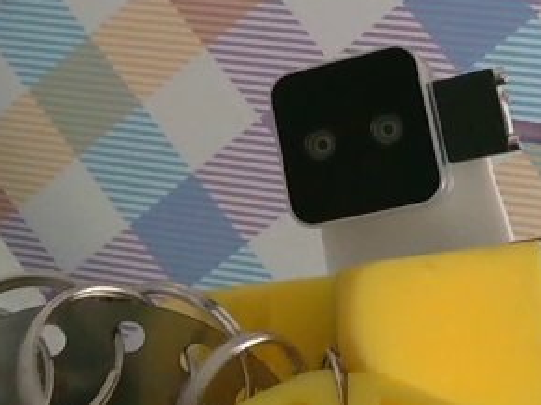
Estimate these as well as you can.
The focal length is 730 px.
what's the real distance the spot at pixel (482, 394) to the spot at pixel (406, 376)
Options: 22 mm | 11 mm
11 mm
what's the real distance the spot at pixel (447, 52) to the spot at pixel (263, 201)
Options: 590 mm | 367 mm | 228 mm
228 mm
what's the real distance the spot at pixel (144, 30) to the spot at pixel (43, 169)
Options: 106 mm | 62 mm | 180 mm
180 mm
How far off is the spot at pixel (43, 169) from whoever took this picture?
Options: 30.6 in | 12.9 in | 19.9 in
30.6 in
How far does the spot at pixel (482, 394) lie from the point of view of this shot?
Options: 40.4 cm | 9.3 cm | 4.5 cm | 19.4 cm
9.3 cm
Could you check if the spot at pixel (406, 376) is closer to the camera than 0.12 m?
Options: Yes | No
Yes
